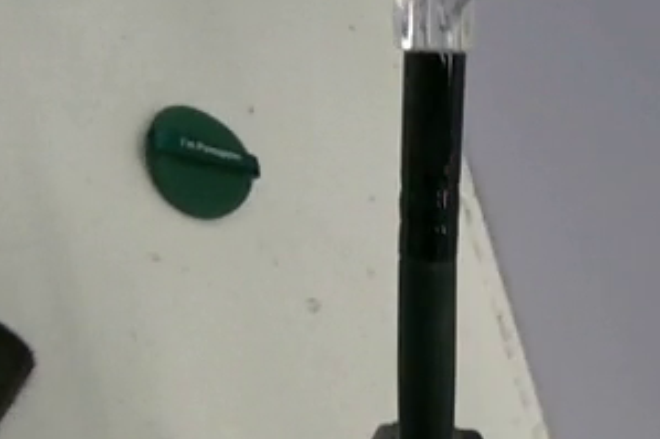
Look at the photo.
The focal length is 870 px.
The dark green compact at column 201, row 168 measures 52 millimeters across.
